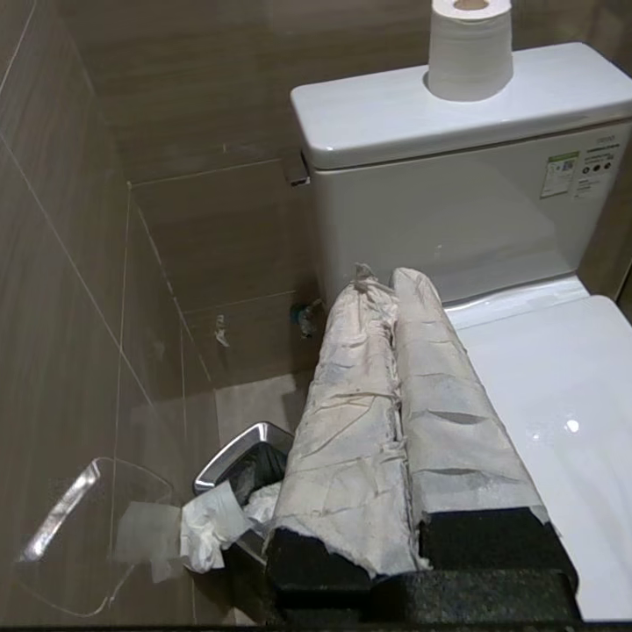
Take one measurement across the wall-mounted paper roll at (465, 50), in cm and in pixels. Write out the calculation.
Physical span ≈ 9.9 cm
Opposite edges: (429, 50), (511, 50)
Span in the image = 511 - 429 = 82 px
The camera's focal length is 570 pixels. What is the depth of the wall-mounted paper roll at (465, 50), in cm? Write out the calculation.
Depth = focal length · physical span / span in the image = 570 · 9.9 / 82 = 68.8 cm
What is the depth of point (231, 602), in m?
1.02
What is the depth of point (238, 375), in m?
1.36
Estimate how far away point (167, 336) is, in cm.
99.5
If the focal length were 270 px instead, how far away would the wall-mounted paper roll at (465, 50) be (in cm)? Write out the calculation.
Depth = focal length · physical span / span in the image = 270 · 9.9 / 82 = 32.6 cm
